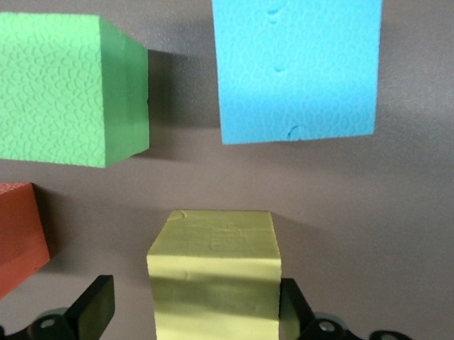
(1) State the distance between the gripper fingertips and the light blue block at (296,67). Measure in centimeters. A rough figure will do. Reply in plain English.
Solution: About 13cm.
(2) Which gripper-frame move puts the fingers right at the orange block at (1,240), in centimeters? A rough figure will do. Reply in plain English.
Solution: That's 12cm to the left, 3cm up and 2cm forward.
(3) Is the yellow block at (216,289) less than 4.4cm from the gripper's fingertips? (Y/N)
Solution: Y
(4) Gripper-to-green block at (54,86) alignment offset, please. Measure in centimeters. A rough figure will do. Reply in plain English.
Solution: I'd say 6cm to the left and 11cm up.
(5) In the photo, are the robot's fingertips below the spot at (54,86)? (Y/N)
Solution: Y.
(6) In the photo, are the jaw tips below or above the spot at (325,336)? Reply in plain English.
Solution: The jaw tips appear above the spot at (325,336) in the photo.
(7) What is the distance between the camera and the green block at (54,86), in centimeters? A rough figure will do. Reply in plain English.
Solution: Roughly 12cm from the viewpoint.
